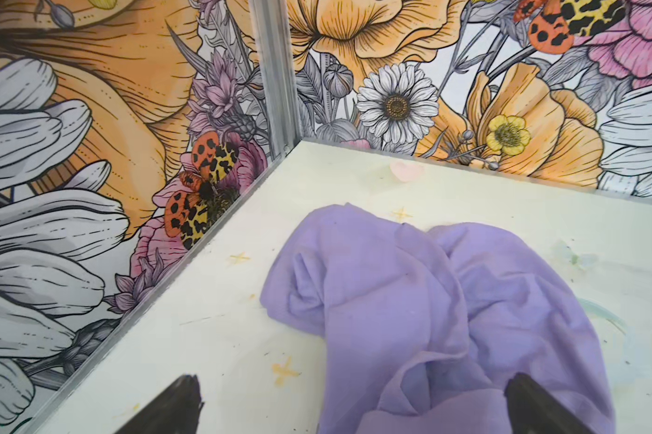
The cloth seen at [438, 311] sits 18.8 centimeters from the gripper's fingertips.
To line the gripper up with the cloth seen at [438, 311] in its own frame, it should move 7.4 centimeters right and 9.9 centimeters down.
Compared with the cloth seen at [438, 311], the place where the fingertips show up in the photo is lower.
